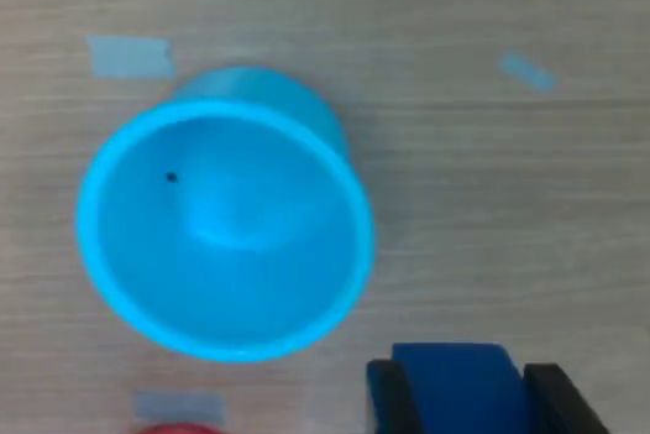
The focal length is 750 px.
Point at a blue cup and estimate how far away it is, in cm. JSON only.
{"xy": [225, 217], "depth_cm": 32.6}
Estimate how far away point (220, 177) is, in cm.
32.1
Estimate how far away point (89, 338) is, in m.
0.360
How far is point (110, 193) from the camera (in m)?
0.263
